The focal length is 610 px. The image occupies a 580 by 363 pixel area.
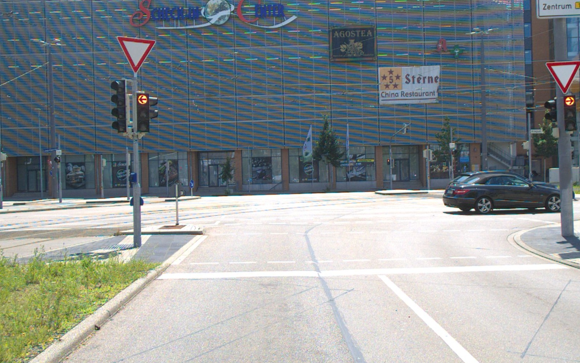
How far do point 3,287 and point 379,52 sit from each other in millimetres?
69229

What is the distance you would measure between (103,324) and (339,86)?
6409cm

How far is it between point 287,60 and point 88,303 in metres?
63.7

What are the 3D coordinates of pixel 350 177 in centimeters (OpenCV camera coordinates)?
(662, -40, 6736)

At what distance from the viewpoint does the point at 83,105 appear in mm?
69402

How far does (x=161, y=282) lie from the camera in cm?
898

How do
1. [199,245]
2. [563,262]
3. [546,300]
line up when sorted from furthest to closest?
[199,245]
[563,262]
[546,300]

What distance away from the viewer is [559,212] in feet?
72.5

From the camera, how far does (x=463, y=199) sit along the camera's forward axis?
872 inches

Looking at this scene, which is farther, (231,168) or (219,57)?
(219,57)

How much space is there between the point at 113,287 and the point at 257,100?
6168 cm

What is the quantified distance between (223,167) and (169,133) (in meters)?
12.4

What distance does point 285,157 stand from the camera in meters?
69.6

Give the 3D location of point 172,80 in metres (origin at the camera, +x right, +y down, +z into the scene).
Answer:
(-13.39, -10.91, 69.28)

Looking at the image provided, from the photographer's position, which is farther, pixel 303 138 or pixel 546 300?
pixel 303 138

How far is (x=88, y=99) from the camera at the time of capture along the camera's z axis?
69479 millimetres

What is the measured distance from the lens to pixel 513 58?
6857 cm

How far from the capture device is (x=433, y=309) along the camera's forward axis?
714cm

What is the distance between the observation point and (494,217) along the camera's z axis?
67.0ft

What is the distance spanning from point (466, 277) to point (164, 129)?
62.7 meters

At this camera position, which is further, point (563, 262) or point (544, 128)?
point (544, 128)

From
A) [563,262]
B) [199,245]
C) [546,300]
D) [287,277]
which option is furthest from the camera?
[199,245]

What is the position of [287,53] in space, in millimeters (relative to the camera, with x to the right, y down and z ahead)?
(-238, -13828, 68862)
